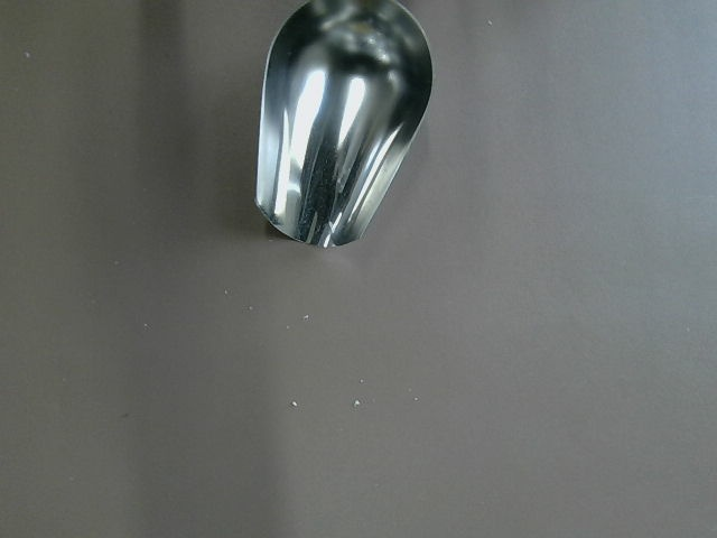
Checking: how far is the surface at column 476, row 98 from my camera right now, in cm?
It's about 33.8 centimetres away.
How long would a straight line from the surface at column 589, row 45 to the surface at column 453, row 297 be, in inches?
It comes to 7.5 inches.
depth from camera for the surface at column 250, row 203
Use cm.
Depth: 33.2 centimetres.
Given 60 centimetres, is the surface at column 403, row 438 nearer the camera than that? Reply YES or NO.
YES
